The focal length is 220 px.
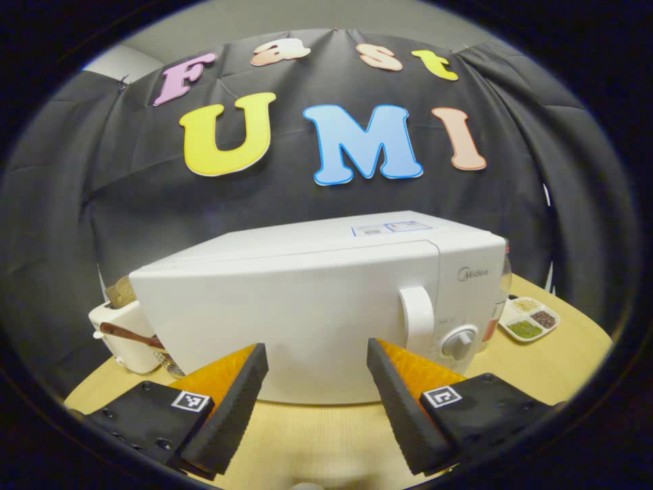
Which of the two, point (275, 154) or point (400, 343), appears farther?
point (275, 154)

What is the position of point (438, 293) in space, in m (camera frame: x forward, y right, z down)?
(0.170, 0.099, 0.048)

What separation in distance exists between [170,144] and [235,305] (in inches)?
29.70

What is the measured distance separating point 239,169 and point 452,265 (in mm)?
634

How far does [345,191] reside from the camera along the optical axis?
63.6 centimetres

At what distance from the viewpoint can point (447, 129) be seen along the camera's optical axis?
63.1cm

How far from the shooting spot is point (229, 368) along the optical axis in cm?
9.9

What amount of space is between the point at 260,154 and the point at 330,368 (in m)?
0.648

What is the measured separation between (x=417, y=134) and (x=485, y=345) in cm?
73.8

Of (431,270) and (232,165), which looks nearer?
(431,270)

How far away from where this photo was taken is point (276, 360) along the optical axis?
0.671 feet

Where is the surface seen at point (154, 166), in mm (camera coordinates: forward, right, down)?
(540, -599, -322)

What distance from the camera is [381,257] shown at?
16.8 cm

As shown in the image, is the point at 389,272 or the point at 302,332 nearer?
the point at 389,272

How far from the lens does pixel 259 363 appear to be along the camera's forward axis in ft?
0.401

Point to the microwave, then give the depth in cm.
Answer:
(313, 307), 18.1 cm

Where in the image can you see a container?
[524, 321]

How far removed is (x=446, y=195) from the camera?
666mm

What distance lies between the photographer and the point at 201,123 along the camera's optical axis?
55.9cm
